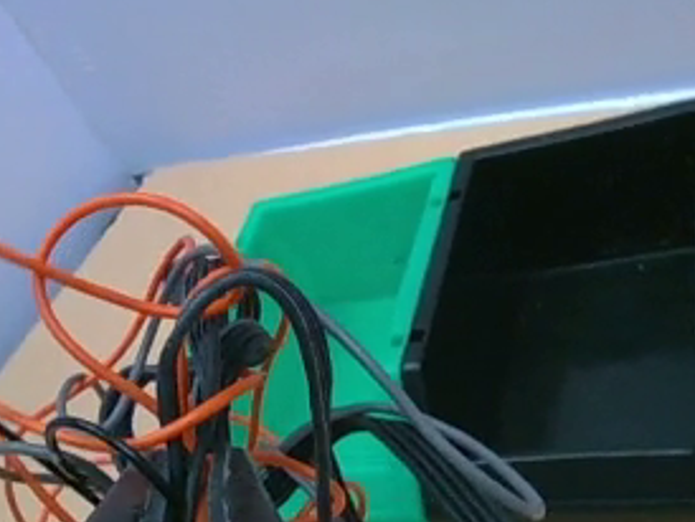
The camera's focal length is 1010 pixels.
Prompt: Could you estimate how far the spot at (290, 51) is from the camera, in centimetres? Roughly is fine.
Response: Depth: 70 centimetres.

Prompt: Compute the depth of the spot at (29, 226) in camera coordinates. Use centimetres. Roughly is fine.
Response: 81 centimetres, roughly.

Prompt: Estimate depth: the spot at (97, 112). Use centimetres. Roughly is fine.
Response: I'd estimate 84 centimetres.

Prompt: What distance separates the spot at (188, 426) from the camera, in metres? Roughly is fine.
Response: I'd say 0.13 metres.

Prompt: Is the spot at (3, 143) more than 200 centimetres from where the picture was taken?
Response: Nope

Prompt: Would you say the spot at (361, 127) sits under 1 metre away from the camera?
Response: Yep

